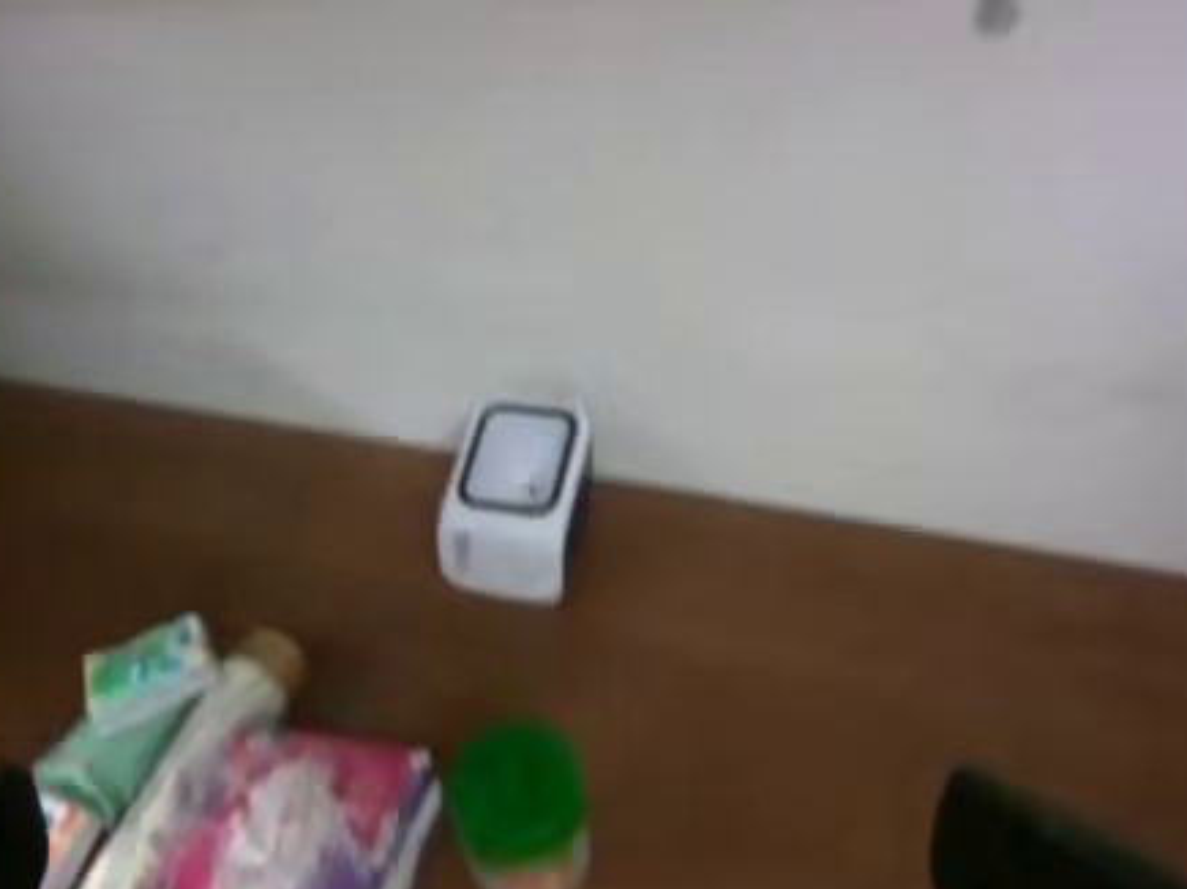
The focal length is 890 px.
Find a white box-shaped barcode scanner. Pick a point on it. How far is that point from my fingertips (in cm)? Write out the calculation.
Where the fingertips would meet: at (475, 813), depth ≈ 9.5 cm
White box-shaped barcode scanner: at (519, 478), depth ≈ 60.8 cm
Ahead = object depth - fingertip depth = 60.8 - 9.5 = 51.3 cm
Right of the fingertips ≈ 2.9 cm
Down from the fingertips ≈ -4.1 cm
Distance = sqrt(ahead^2 + right^2 + down^2) = sqrt(51.3^2 + 2.9^2 + (-4.1)^2) = 51.5 cm
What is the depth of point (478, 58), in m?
0.520
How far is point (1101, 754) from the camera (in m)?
0.486
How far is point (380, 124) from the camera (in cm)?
57.5
